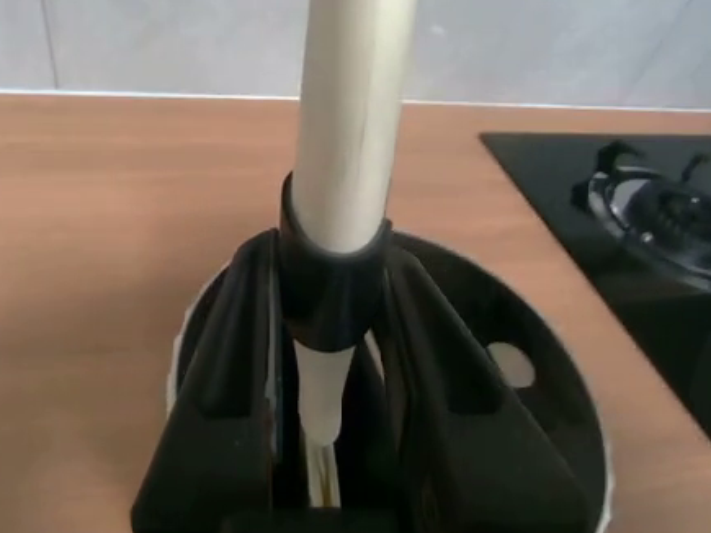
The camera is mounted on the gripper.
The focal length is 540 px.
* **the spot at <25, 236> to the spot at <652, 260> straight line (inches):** 25.8
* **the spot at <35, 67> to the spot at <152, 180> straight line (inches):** 8.4
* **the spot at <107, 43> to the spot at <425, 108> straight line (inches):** 16.6
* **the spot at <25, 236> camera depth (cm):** 39.9
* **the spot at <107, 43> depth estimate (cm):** 55.0
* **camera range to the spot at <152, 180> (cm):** 49.0
